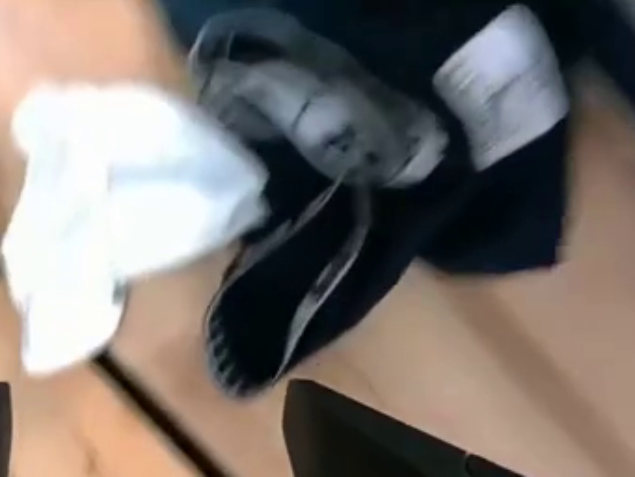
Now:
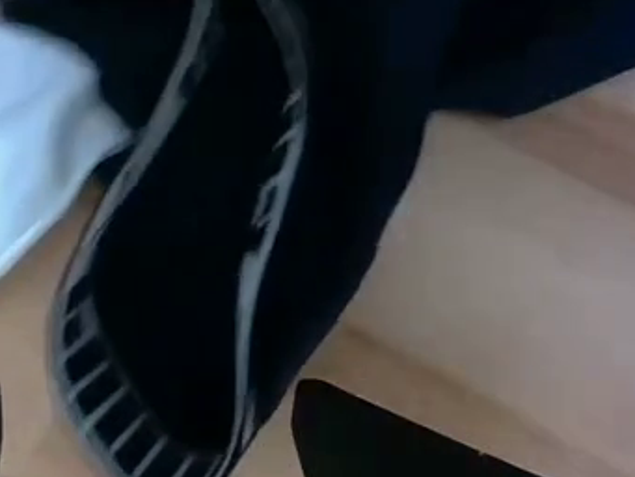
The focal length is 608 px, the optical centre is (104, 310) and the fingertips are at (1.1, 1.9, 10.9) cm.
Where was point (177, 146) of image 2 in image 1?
[288, 247]
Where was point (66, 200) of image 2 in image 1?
[222, 241]
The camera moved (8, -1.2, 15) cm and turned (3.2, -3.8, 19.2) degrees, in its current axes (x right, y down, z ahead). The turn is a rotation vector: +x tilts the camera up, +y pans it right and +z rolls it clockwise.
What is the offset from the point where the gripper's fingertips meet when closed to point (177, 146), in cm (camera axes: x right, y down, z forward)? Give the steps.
Match in image 1: (288, 247)
Lens distortion: small
Corrected for the turn = (288, 247) rotated by (-3.2, 3.8, -19.2) degrees = (305, 215)
Parallax in x = 305 − 177 = 128 px
Pixels from centre = 305 − 104 = 201 px
Depth = (focal length × move right − pixels from centre × move ahead) / parallax = (608 × 8 − 201 × 15) / 128 = (4864 − 3015) / 128 = 1849 / 128 = 14.4 cm
Right of the camera = (x − centre x) × depth / focal length = (177 − 104) × 14.4 / 608 = 1.7 cm
Down from the camera = (y − centre y) × depth / focal length = (146 − 310) × 14.4 / 608 = -3.9 cm
From the fingertips = (right, down, depth) − fingertips = (1.7, -3.9, 14.4) − (1.1, 1.9, 10.9) = (0.6, -5.8, 3.5) cm
Between the fingers? no
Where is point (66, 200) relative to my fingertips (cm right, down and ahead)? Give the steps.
Match in image 1: (222, 241)
Lens distortion: small
Corrected for the turn = (222, 241) rotated by (-3.2, 3.8, -19.2) degrees = (239, 232)
Parallax in x = 239 − 66 = 173 px
Pixels from centre = 239 − 104 = 135 px
Depth = (focal length × move right − pixels from centre × move ahead) / parallax = (608 × 8 − 135 × 15) / 173 = (4864 − 2025) / 173 = 2839 / 173 = 16.4 cm
Right of the camera = (x − centre x) × depth / focal length = (66 − 104) × 16.4 / 608 = -1.0 cm
Down from the camera = (y − centre y) × depth / focal length = (200 − 310) × 16.4 / 608 = -3.0 cm
From the fingertips = (right, down, depth) − fingertips = (-1.0, -3.0, 16.4) − (1.1, 1.9, 10.9) = (-2.1, -4.9, 5.5) cm
Between the fingers? no
